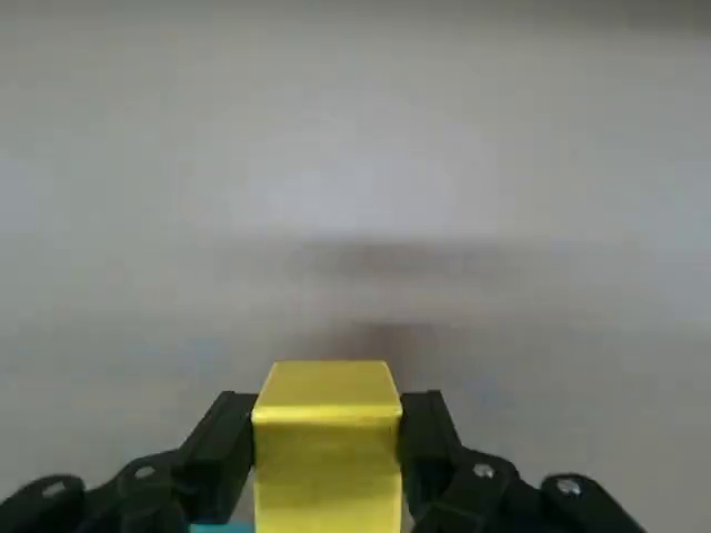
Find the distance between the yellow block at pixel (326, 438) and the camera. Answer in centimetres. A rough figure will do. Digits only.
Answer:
13
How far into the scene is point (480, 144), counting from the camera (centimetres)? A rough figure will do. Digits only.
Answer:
32
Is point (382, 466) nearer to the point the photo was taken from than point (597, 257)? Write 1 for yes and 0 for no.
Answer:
1
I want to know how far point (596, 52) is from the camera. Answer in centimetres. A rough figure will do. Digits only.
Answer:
31
